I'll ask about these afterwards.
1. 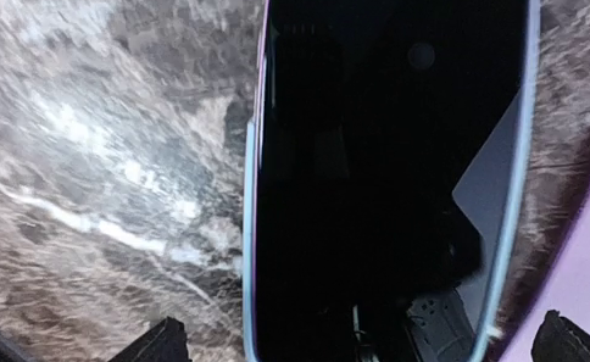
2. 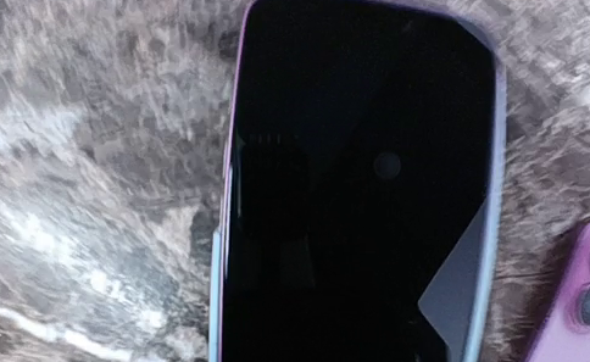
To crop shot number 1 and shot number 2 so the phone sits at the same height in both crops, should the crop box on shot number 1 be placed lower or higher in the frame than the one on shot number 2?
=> higher
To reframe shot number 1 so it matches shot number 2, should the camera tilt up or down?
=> up
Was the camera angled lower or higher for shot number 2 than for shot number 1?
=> higher
